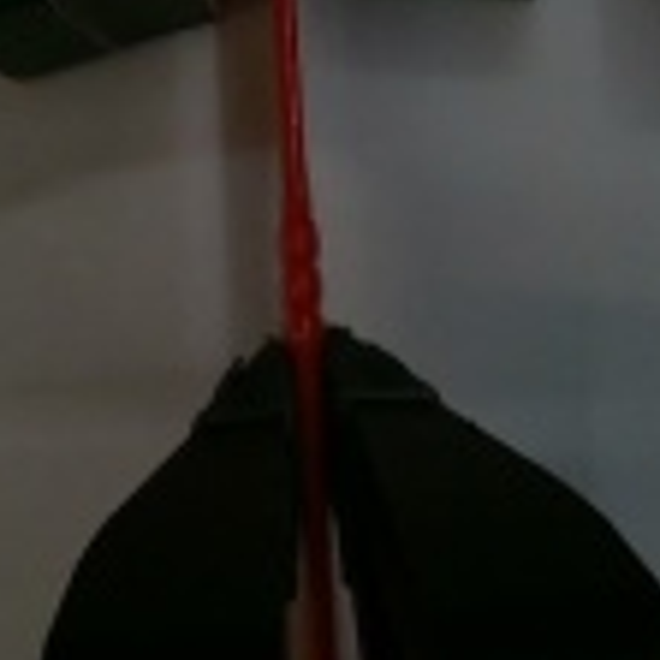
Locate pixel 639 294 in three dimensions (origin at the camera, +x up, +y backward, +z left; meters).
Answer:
(0.004, -0.148, -0.048)

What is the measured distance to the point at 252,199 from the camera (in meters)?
0.151

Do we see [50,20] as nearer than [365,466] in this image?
No

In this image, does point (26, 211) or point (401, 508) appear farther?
point (26, 211)

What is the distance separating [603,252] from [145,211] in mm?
74

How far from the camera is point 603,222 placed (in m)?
0.148

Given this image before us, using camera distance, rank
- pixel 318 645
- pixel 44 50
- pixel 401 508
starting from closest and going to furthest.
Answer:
pixel 401 508, pixel 318 645, pixel 44 50

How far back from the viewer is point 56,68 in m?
0.148

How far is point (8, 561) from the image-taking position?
0.510 feet

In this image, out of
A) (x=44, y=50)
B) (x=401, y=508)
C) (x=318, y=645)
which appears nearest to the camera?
(x=401, y=508)

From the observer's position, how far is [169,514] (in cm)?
9.1

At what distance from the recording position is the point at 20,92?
15.3cm

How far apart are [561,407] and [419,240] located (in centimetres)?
3.0

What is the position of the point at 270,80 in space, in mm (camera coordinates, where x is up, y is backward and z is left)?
(31, -150, 10)

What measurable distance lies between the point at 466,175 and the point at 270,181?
3.1cm

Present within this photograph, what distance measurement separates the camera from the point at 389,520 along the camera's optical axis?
90 mm

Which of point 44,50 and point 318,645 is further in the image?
point 44,50

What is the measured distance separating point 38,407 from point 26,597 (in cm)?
2.4

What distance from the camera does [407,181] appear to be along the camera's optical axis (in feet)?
0.491

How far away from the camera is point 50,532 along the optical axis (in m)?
0.155

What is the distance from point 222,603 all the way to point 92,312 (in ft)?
0.271

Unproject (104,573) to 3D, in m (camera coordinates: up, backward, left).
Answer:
(-0.016, -0.082, 0.020)

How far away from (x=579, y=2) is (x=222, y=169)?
2.36 inches
